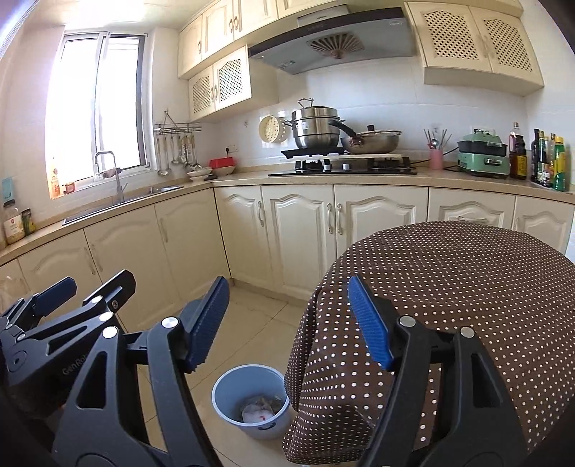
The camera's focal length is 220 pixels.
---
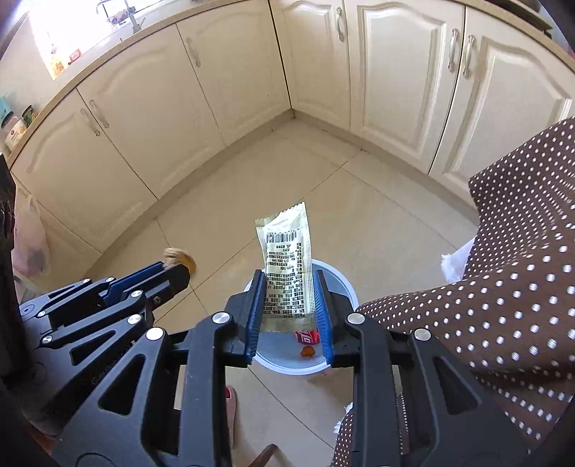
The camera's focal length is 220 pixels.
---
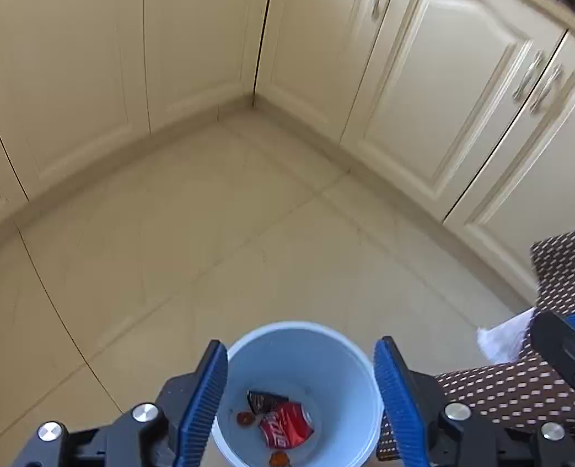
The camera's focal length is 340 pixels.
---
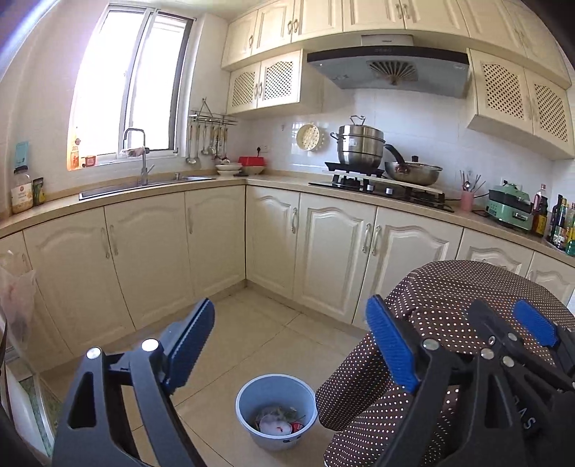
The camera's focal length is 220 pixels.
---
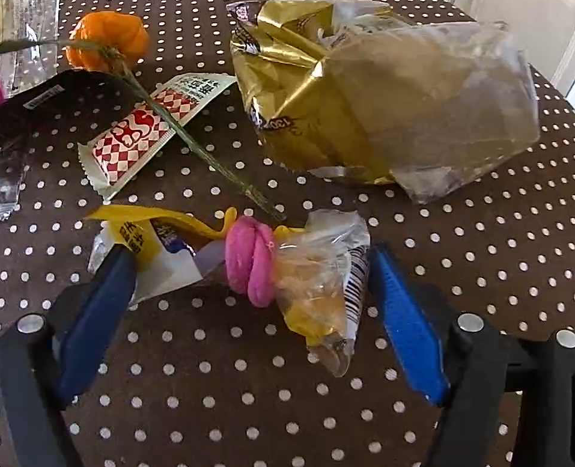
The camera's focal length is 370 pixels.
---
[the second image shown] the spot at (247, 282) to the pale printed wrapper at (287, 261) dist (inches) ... 25.0
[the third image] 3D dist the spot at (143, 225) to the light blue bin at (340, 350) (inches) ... 23.7
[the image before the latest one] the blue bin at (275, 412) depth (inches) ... 24.4
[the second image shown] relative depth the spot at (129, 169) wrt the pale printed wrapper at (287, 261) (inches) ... 23.9
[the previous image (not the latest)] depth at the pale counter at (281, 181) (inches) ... 47.5
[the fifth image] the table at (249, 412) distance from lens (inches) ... 4.1
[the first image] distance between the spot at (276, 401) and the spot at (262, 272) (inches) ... 32.6
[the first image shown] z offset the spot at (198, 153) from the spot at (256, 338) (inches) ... 30.8
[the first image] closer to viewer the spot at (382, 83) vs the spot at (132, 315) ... spot at (132, 315)
